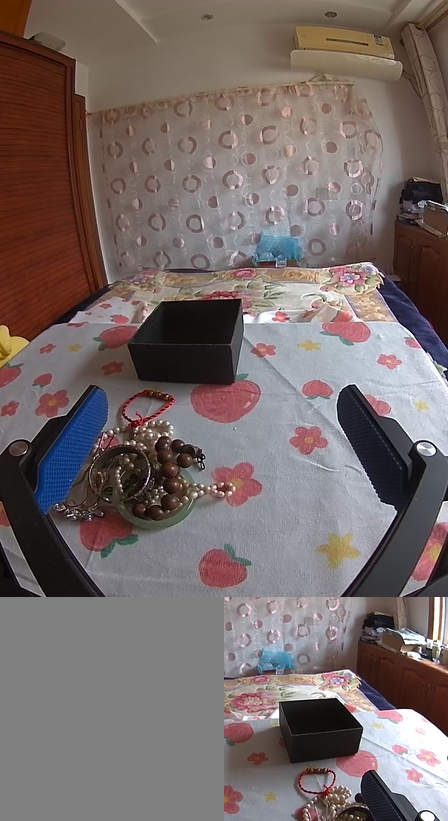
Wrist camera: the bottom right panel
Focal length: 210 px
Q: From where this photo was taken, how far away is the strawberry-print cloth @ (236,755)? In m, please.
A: Depth: 0.33 m.
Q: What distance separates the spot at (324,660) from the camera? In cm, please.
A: The depth is 228 cm.
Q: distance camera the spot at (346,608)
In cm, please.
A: Its depth is about 217 cm.
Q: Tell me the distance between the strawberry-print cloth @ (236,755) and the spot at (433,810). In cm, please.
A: About 35 cm apart.
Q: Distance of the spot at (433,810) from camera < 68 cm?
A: Yep.
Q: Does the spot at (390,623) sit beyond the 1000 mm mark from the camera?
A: Yep.
